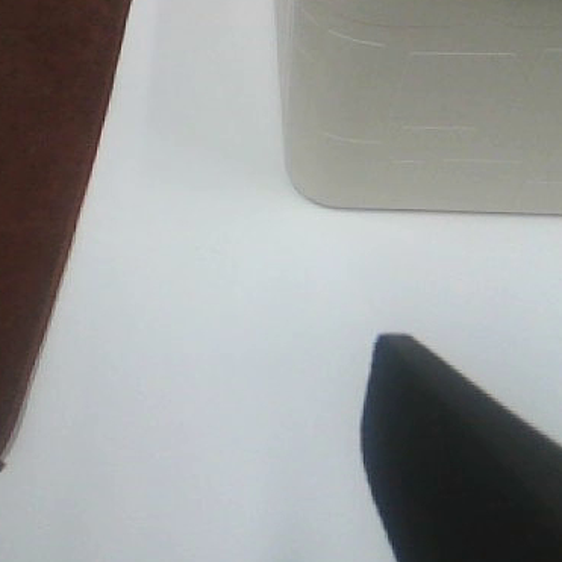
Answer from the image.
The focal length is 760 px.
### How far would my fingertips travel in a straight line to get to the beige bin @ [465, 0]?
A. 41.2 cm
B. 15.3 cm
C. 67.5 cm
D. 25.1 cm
D

